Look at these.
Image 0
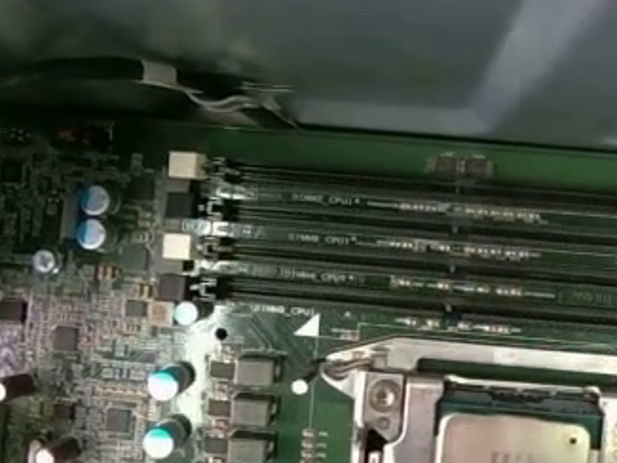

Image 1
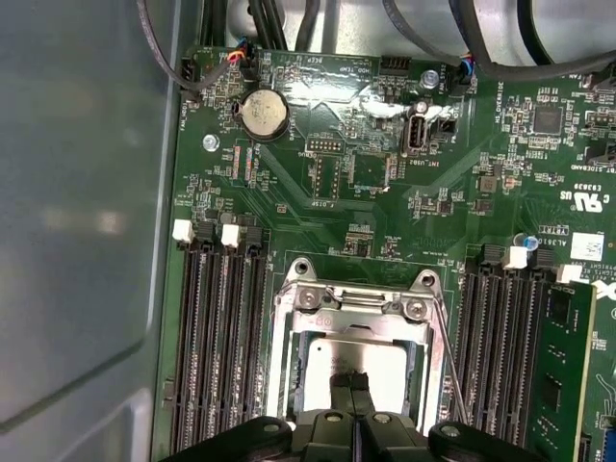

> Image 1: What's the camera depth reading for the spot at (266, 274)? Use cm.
~17.1 centimeters
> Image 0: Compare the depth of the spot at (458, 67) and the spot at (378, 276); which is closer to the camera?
the spot at (458, 67)
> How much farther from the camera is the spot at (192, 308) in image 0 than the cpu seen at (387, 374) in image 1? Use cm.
3.5 centimeters
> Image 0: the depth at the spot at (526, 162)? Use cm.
~19.2 centimeters
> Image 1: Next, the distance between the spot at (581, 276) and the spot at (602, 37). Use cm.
~11.1 centimeters
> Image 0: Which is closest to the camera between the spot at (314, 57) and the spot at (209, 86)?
the spot at (314, 57)
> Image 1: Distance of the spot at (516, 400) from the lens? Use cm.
~16.2 centimeters
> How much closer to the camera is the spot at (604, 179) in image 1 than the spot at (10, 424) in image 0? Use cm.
4.9 centimeters
